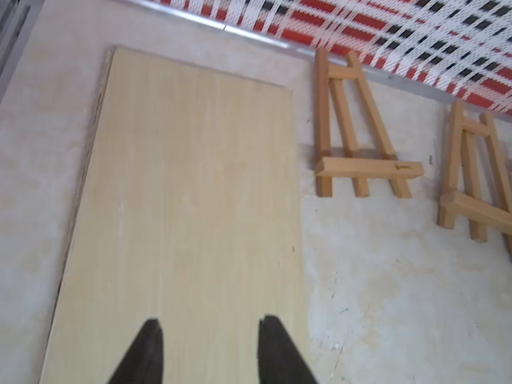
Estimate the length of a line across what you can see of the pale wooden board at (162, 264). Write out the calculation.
Physical size ≈ 30.0 cm
Edges: (71, 244), (303, 295)
Apparent size = sqrt((303 - 71)^2 + (295 - 244)^2) = 238 px
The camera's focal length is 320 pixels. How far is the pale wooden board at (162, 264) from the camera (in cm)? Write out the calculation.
Distance from the camera = focal length * physical size / apparent size = 320 * 30.0 / 238 = 40.3 cm
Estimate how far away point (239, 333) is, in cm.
38.9
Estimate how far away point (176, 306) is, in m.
0.382
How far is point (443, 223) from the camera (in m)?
0.553
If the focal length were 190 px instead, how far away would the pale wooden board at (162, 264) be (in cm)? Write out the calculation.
Distance from the camera = focal length * physical size / apparent size = 190 * 30.0 / 238 = 23.9 cm
